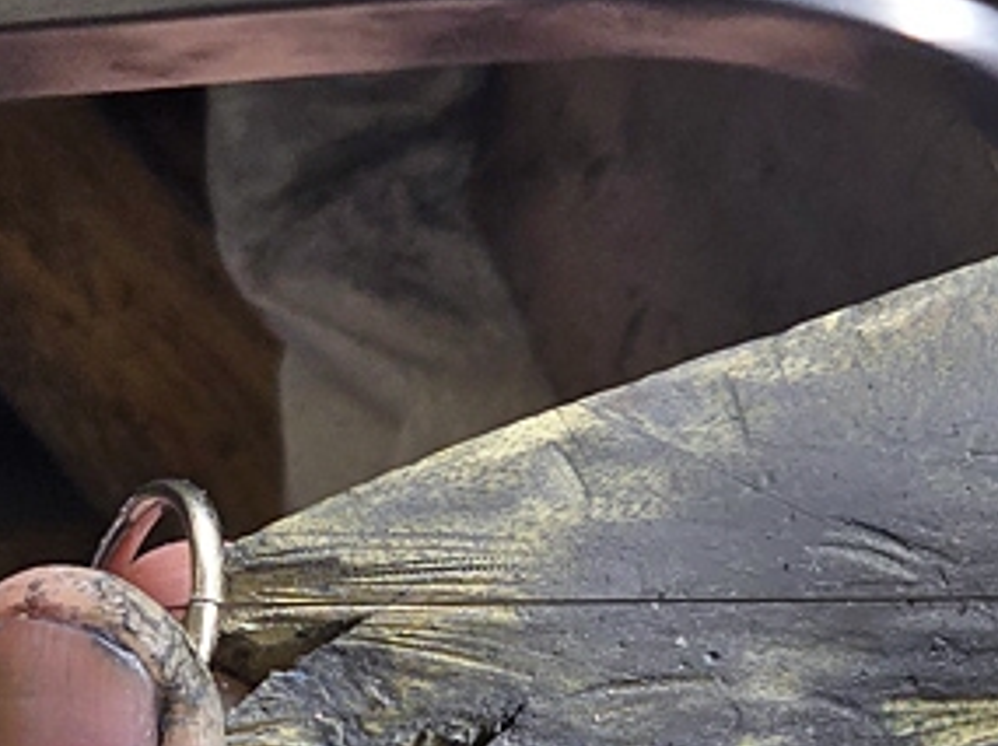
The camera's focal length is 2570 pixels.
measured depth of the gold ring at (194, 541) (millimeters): 195
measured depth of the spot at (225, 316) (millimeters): 246
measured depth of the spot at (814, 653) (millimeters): 192
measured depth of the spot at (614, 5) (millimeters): 209
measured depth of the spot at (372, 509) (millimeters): 199
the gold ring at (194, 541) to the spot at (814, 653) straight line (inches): 1.9
